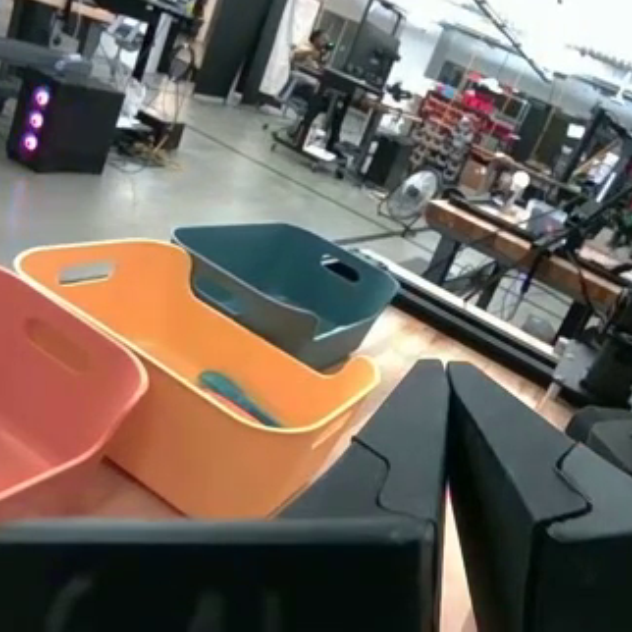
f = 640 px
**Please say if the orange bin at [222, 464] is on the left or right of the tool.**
left

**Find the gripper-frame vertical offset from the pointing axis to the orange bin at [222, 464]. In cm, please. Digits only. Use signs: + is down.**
+13.3

